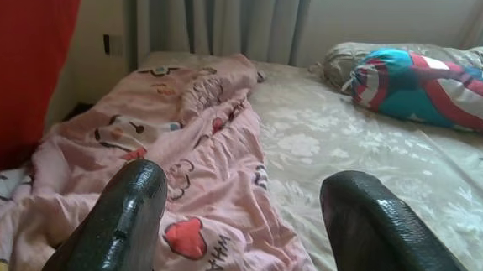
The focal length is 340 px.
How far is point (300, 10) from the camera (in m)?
1.389
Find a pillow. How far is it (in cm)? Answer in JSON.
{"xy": [402, 85], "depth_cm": 103.9}
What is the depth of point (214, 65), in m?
1.096
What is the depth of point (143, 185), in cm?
8.6
